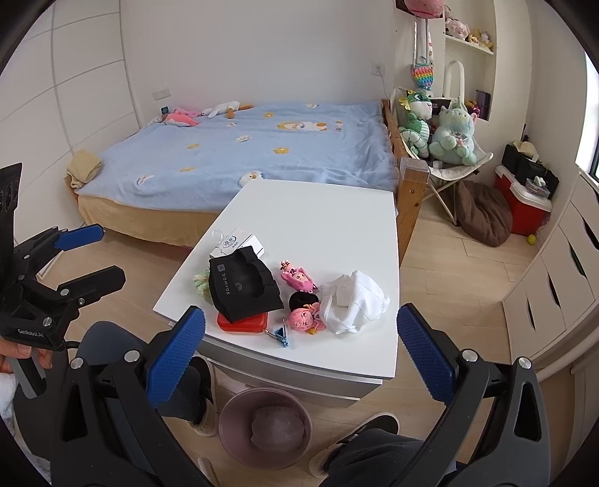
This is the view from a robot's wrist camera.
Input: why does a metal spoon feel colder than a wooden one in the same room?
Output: metal conducts heat away from your hand faster than wood does.
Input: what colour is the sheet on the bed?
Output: it's light blue with some small yellow and white patterns.
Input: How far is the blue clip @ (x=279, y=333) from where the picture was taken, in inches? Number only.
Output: 9.8
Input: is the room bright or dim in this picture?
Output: it's bright, with light coming in from the right side.
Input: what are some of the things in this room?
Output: bed, table, plush toys, bin, drawers, cooler
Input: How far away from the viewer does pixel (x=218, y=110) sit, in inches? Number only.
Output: 58.1
